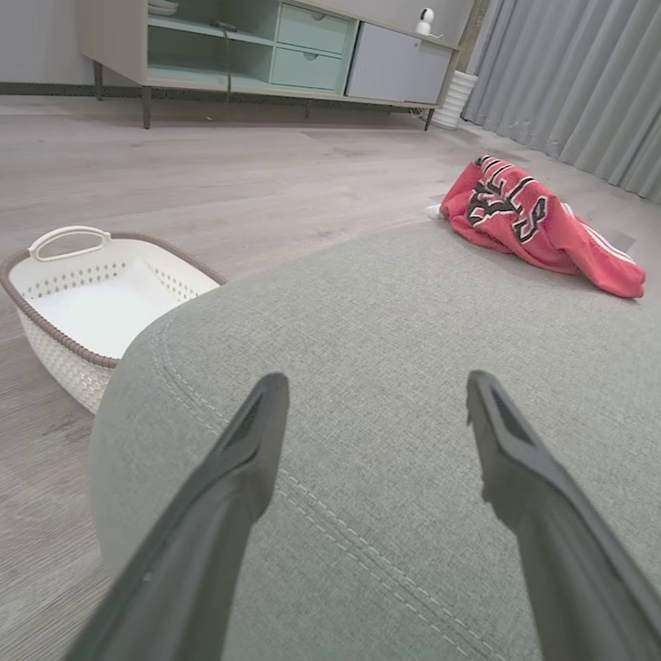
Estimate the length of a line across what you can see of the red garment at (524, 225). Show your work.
Physical size ≈ 22.6 cm
Edges: (457, 180), (634, 298)
Size in pixels = √((634 - 457)² + (298 - 180)²) = 213 px
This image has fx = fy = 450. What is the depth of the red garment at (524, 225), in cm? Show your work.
Distance from the camera = focal length × physical size / size in pixels = 450 × 22.6 / 213 = 47.7 cm
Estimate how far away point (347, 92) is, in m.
2.207
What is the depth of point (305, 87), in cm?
200.0
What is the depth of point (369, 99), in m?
2.363
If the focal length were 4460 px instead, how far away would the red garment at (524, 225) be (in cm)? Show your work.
Distance from the camera = focal length × physical size / size in pixels = 4460 × 22.6 / 213 = 473.2 cm
